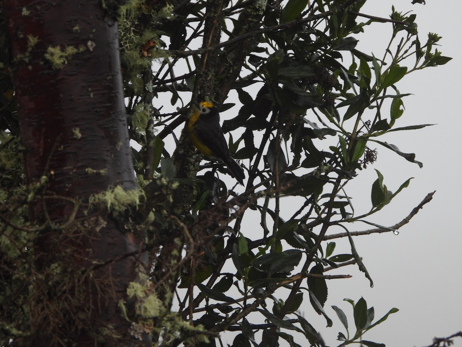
The camera is separated from the dark green leaf @ (x=317, y=286) by 113.1 cm.
In the real scene, the serrated leaf @ (x=402, y=154) and the thin twig @ (x=385, y=228) are separated by 11.7 cm, point to point.
The distance from the point at (x=51, y=96) to the point at (x=109, y=97) is 6.3 cm.
Relative to the camera, the serrated leaf @ (x=402, y=154) sits at a depth of 112.3 cm.
The thin twig @ (x=385, y=228) lies at roughly 113.4 cm from the camera.
The point at (x=51, y=96) appears at a camera distance of 81.0 cm.
